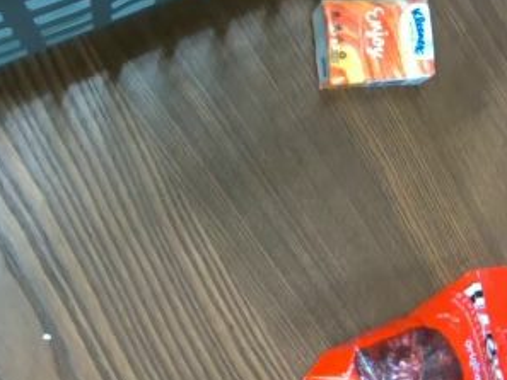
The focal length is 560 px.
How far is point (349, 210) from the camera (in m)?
0.377
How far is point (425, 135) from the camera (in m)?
0.388
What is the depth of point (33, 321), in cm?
33.5
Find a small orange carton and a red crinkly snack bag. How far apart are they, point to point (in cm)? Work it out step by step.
Small orange carton: at (372, 31), depth: about 35.0 cm
Red crinkly snack bag: at (429, 377), depth: about 34.3 cm
Offset in the image plane: about 22.0 cm
Depth offset = 35.0 - 34.3 = 0.7 cm
Straight-line distance = sqrt(offset in the image plane^2 + depth offset^2) = sqrt(22.0^2 + 0.7^2) = 22.0 cm
